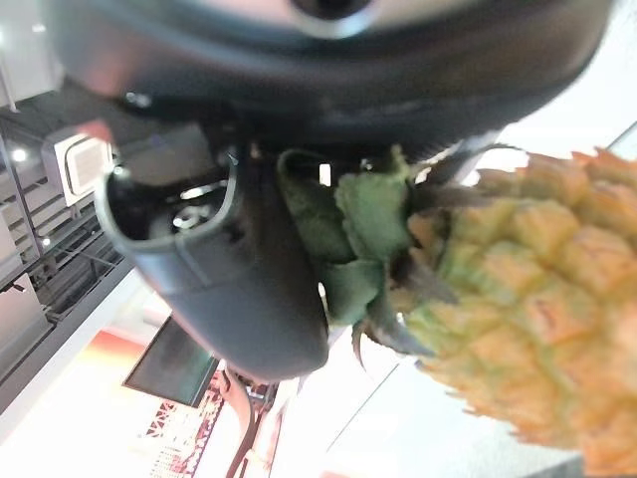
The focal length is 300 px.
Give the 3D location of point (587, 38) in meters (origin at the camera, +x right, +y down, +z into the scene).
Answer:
(0.042, -0.033, 0.045)

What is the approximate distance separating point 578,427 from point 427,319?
0.04 metres

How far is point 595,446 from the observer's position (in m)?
0.07

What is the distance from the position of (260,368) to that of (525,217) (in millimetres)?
82

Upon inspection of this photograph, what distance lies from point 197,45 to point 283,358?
2.99 inches

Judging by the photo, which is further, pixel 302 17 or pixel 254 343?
pixel 254 343

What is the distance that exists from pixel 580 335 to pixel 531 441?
37mm

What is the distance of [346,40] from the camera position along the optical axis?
0.143 feet

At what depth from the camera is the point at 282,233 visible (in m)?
0.07

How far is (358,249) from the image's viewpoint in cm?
8.6

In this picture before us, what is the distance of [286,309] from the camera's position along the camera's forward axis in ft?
0.25

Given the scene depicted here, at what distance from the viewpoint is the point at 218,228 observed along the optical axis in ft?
0.18

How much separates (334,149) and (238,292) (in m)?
0.04

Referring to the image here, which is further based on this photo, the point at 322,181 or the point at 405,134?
the point at 322,181

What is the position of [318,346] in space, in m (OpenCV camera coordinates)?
(0.001, 0.029, 0.091)

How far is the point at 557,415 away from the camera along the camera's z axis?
75 mm

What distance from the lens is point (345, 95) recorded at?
0.05 m

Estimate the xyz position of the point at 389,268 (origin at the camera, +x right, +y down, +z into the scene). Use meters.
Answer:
(0.021, 0.005, 0.085)

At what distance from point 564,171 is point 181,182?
0.10 m

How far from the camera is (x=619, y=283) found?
66 millimetres
